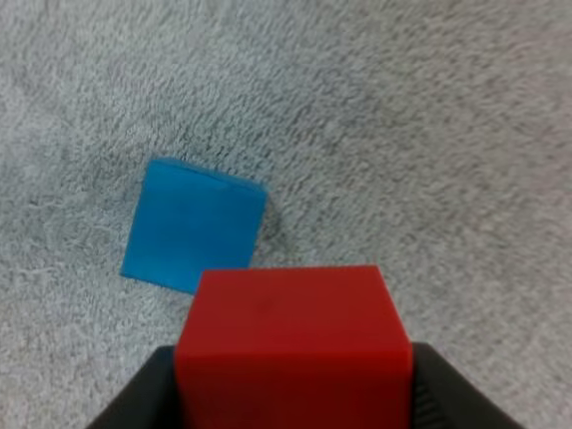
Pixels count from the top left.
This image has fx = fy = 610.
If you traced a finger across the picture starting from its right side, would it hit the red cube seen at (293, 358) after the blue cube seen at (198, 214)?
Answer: No.
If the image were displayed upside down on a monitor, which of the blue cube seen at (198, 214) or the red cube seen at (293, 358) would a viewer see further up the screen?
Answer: The red cube.
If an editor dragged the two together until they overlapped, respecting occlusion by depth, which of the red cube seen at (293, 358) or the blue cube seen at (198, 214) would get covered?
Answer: The blue cube.
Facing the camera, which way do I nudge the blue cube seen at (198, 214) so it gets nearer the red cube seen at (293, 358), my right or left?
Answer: Left.
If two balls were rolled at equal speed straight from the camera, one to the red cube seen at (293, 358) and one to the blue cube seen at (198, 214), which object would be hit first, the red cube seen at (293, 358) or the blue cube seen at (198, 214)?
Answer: The red cube.
